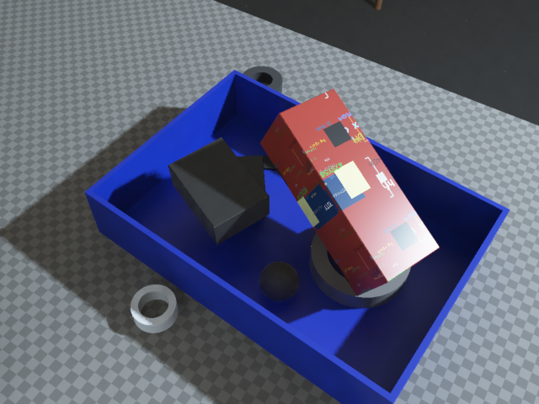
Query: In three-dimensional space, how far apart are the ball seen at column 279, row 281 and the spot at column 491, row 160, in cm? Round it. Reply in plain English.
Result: Straight-line distance, the ball seen at column 279, row 281 to the spot at column 491, row 160: 36 centimeters.
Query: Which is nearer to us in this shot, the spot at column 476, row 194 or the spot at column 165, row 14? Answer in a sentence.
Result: Of the spot at column 476, row 194 and the spot at column 165, row 14, the camera is closer to the spot at column 476, row 194.
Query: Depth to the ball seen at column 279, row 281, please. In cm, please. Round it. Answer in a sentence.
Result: Seen from the camera, the ball seen at column 279, row 281 lies at a depth of 60 centimeters.
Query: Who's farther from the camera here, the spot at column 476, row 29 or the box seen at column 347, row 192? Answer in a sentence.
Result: Of the spot at column 476, row 29 and the box seen at column 347, row 192, the one sitting further away is the spot at column 476, row 29.
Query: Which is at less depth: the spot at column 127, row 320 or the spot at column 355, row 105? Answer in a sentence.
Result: In the comparison between the spot at column 127, row 320 and the spot at column 355, row 105, the closer to the camera is the spot at column 127, row 320.
